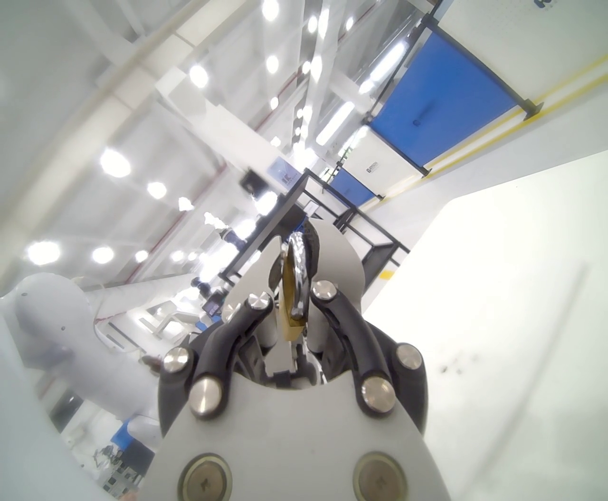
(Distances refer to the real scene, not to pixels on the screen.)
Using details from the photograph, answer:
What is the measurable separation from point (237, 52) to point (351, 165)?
2400 mm

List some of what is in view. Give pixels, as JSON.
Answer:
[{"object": "chrome shackle", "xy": [297, 274]}]

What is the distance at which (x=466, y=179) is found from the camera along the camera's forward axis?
206.3cm

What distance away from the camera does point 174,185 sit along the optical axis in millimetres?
4118

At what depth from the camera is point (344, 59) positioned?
14.717ft

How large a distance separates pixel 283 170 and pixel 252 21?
2.00 m

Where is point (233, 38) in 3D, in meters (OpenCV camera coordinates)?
(-0.871, -2.651, 2.856)

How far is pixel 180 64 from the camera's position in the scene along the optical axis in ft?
7.51

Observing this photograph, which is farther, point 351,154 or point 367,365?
point 351,154

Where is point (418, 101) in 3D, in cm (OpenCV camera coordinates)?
(125.8, -149.7, 237.8)

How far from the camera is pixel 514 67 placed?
157.5cm

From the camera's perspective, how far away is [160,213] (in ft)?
14.23

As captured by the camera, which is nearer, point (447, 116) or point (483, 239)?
point (483, 239)

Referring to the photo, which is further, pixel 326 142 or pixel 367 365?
pixel 326 142

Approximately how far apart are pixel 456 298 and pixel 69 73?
3.31 metres

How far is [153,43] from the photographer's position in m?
2.17

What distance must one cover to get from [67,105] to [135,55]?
0.84 metres

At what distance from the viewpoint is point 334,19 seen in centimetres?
333.4
